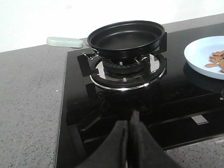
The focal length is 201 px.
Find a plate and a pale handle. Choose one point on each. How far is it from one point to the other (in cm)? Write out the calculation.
Plate: pixel (201, 52), depth ≈ 49.4 cm
Pale handle: pixel (64, 41), depth ≈ 36.0 cm
Gap across the image ≈ 28.9 cm
Depth gap = 49.4 − 36.0 = 13.4 cm
Straight-line distance = √(gap across the image² + depth gap²) = √(28.9² + 13.4²) = 31.9 cm
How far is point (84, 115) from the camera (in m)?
0.36
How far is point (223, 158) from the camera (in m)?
0.27
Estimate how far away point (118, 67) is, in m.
0.42
